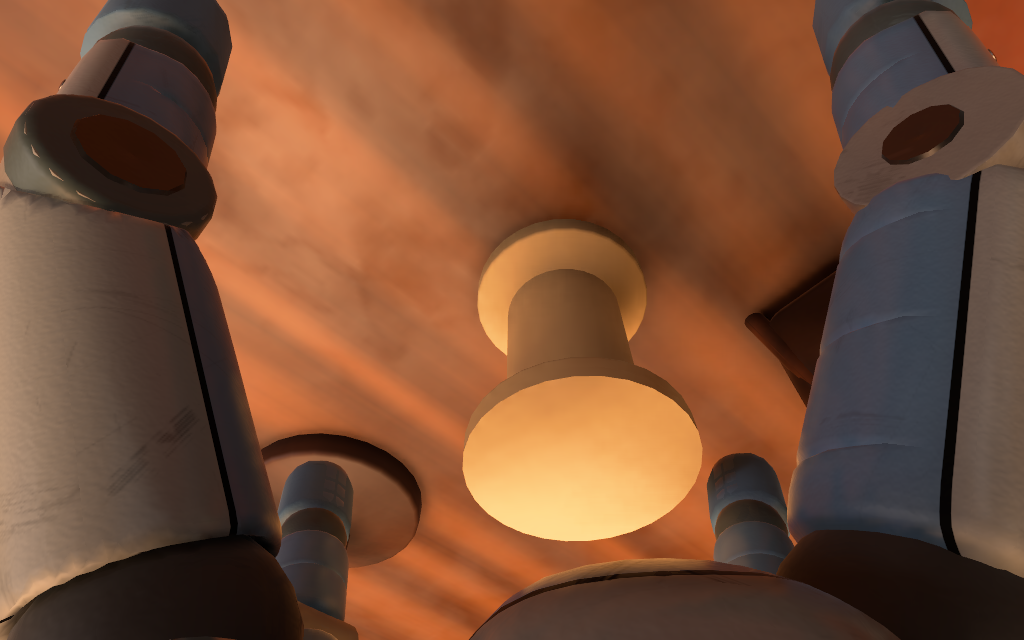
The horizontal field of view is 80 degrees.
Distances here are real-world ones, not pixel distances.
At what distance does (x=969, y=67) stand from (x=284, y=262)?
0.707 feet

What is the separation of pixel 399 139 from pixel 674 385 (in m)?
0.16

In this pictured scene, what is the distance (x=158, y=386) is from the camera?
0.183ft

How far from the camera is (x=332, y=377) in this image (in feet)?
0.88

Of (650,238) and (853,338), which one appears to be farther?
(650,238)

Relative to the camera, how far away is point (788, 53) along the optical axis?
0.19 meters

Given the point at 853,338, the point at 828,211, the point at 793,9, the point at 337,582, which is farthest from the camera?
the point at 828,211

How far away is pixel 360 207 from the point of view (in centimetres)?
22.2

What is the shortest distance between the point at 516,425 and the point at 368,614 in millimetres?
279

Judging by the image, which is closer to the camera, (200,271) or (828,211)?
(200,271)

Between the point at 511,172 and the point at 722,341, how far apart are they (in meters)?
0.12

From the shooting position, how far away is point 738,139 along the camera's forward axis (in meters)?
0.21

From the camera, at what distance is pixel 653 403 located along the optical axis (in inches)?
6.11

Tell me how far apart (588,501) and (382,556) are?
0.18 meters

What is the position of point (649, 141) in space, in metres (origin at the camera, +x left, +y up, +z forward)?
(-0.047, 0.061, 0.208)

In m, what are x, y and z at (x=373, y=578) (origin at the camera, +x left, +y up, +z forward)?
(0.080, -0.150, 0.353)

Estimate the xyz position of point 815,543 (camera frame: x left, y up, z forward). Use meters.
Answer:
(-0.026, -0.019, 0.053)

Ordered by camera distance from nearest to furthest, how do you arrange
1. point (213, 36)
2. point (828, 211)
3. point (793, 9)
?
point (213, 36) < point (793, 9) < point (828, 211)

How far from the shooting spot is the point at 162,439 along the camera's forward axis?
0.05 metres

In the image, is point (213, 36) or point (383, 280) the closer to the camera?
point (213, 36)

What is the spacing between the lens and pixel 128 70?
0.09 meters

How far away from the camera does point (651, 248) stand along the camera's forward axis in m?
0.23

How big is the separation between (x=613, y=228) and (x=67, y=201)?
0.18m
